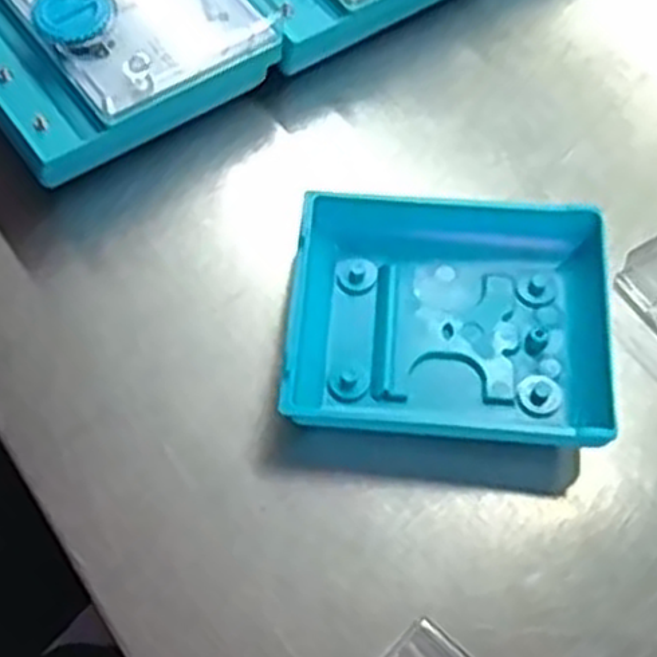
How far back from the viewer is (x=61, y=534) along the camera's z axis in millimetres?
326

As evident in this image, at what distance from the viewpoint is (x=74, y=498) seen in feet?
1.091

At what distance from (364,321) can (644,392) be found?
106 mm

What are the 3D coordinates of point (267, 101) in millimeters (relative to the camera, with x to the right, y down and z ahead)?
(-27, -99, 424)

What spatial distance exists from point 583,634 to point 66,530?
0.580 feet

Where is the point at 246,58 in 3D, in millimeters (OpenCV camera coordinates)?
(-34, -110, 398)

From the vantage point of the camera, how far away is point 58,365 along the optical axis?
0.358m

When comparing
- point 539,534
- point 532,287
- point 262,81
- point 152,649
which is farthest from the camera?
point 262,81

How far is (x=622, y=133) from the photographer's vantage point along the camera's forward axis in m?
0.431

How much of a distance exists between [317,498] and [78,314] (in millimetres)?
118

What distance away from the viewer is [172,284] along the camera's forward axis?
0.378m

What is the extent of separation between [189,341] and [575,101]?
0.204 m

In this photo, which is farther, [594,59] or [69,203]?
[594,59]

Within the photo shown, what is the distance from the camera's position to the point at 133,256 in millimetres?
384

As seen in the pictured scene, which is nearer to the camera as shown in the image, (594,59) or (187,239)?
(187,239)

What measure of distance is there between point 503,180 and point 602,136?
0.163 feet

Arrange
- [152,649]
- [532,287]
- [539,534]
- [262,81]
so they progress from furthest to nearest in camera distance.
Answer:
[262,81] > [532,287] > [539,534] > [152,649]

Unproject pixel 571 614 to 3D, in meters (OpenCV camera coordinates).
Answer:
(0.080, 0.095, 0.328)

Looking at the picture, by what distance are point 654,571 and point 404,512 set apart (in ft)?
0.282

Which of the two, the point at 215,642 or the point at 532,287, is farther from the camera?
the point at 532,287

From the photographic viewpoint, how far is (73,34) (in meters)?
0.380

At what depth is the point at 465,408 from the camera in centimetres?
35.8

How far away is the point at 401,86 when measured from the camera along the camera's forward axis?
1.436 ft
